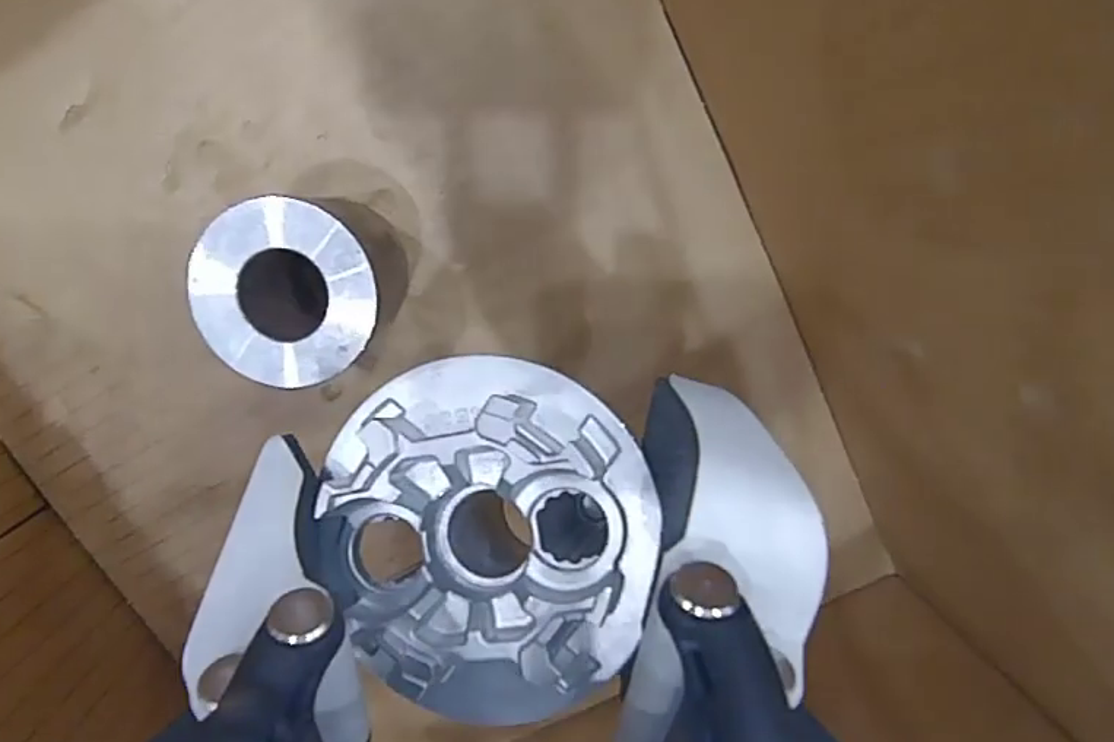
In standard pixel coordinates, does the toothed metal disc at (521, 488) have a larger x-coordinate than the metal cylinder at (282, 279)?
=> yes
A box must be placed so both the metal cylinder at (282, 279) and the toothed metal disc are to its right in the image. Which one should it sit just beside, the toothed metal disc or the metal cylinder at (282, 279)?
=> the metal cylinder
